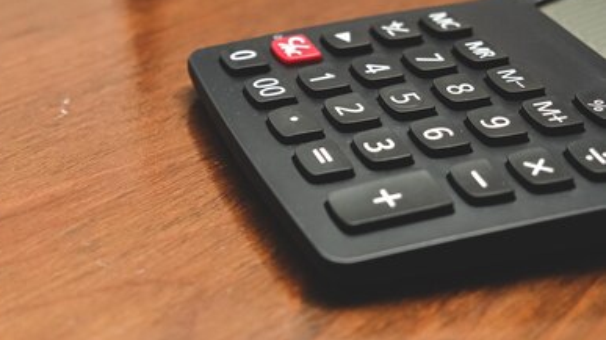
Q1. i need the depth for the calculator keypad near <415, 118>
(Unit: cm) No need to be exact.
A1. The camera is 45 centimetres from the calculator keypad near <415, 118>.

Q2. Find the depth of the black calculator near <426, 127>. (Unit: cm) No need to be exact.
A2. Looks like 44 centimetres.

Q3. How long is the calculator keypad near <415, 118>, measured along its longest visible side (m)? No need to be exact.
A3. around 0.10 metres

